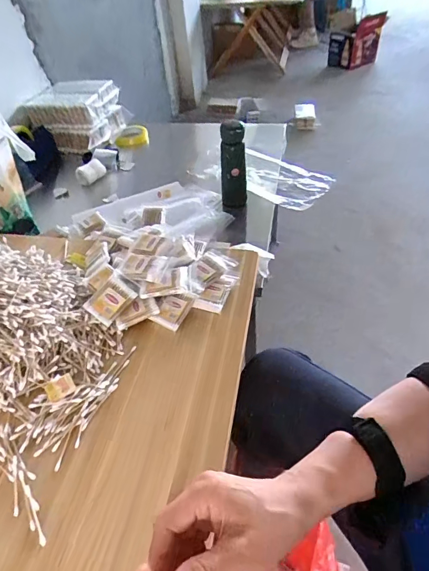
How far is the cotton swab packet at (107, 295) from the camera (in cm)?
67.5
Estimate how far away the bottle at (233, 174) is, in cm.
95.7
